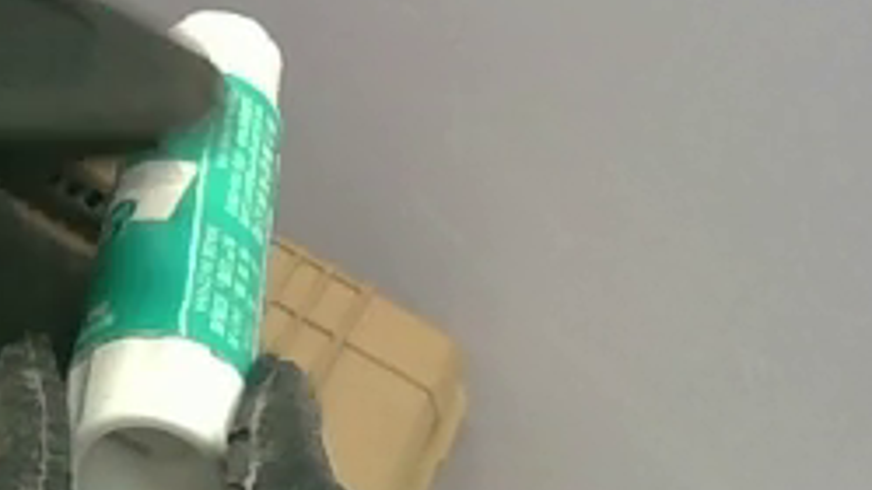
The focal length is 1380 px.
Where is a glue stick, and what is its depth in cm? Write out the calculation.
Location: (166, 281)
Opposite edges: (95, 268), (263, 305)
Apparent size = √((263 − 95)² + (305 − 268)²) = 172 px
Physical size ≈ 1.8 cm
Depth = focal length × physical size / apparent size = 1380 × 1.8 / 172 = 14.4 cm
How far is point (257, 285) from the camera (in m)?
0.149
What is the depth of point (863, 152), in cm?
54.1
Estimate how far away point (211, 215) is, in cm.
15.0
